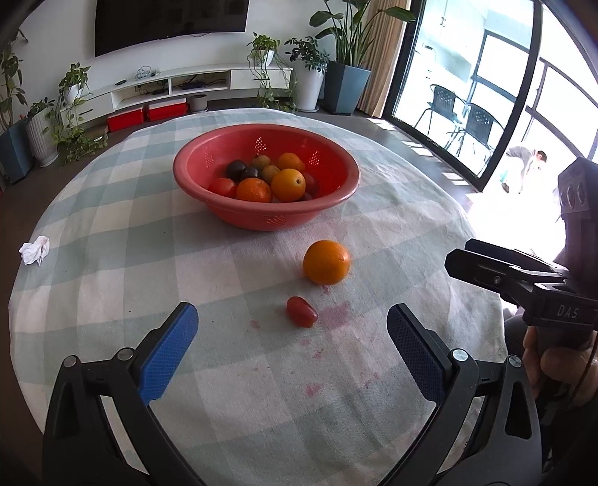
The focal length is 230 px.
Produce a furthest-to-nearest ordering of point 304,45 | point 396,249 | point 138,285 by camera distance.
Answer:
1. point 304,45
2. point 396,249
3. point 138,285

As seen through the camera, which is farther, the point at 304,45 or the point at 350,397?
the point at 304,45

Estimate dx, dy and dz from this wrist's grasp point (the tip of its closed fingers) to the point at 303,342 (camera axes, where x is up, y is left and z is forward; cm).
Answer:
(-4.5, -0.9, 3.5)

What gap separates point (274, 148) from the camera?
309 millimetres

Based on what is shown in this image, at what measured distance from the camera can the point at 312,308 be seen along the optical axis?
0.17 meters

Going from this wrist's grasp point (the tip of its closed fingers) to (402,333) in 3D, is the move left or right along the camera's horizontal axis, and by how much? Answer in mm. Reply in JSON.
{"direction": "right", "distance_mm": 50}

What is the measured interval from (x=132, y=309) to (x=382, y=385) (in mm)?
214

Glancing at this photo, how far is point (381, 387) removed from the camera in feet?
0.47

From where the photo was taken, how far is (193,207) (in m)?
0.25

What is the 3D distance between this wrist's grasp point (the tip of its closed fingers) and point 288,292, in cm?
6.5

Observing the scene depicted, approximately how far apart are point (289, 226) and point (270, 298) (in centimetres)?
7.1

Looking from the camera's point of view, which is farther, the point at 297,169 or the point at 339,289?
the point at 297,169

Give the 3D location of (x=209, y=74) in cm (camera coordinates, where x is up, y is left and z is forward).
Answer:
(146.3, 72.8, 157.7)

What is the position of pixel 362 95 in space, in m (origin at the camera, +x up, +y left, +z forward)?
(1.661, -0.816, 2.220)

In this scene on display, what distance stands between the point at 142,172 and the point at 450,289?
43.8cm

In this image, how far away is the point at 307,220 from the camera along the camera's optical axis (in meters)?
0.23

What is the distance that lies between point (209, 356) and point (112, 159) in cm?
37.9

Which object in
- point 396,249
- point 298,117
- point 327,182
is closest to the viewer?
point 396,249

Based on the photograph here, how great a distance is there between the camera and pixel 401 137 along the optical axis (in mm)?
1980

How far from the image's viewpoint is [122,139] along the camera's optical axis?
1.32 metres

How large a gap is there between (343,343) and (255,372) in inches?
2.85

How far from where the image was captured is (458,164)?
1.71 m

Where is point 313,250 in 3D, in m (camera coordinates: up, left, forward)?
(-0.009, -0.017, 0.191)

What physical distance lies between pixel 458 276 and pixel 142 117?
2.21 meters

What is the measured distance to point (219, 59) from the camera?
5.087 feet

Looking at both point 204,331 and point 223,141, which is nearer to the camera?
point 204,331

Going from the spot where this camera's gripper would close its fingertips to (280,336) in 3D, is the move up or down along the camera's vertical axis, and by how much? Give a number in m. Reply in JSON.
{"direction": "down", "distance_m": 0.040}
